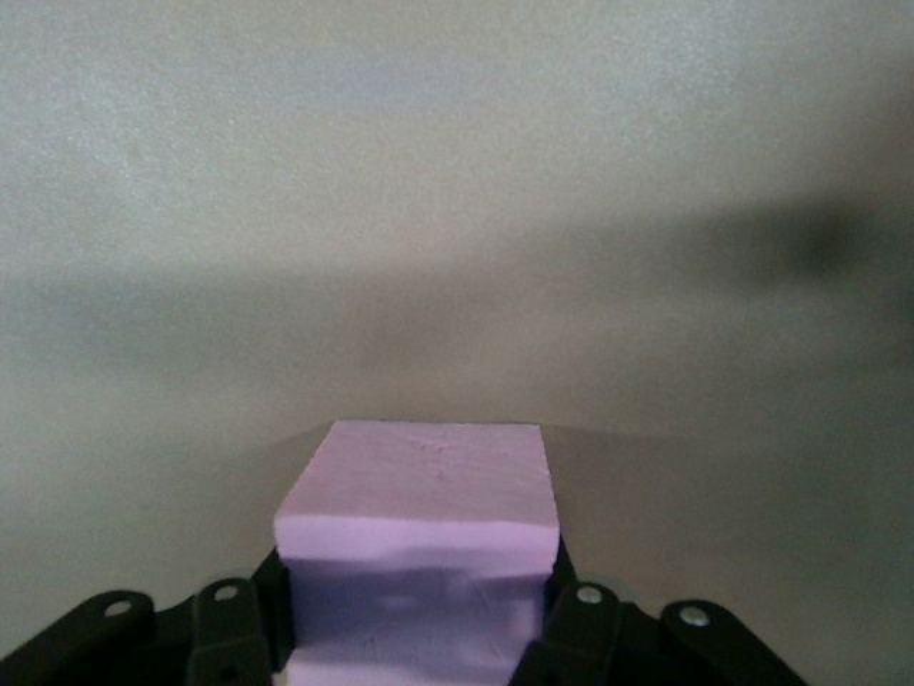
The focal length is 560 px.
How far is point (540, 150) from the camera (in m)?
0.151
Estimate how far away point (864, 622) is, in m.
0.189
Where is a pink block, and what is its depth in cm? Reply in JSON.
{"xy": [417, 529], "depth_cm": 11.9}
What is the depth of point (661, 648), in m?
0.104
